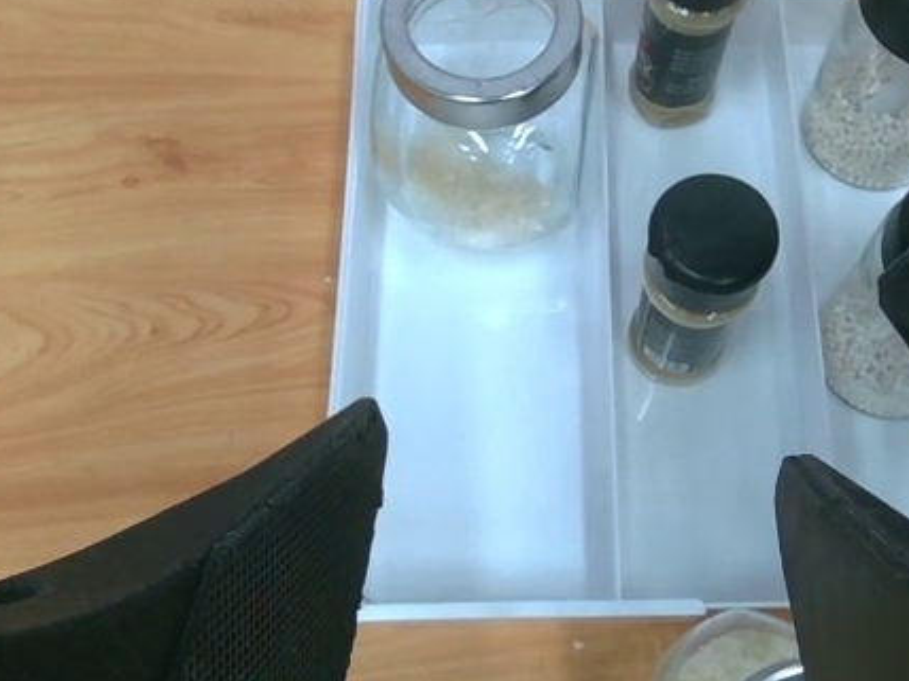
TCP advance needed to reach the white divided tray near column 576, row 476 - 4.5 inches
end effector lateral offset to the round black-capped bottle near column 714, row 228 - 1.5 inches to the right
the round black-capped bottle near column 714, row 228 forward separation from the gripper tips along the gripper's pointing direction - 5.2 inches
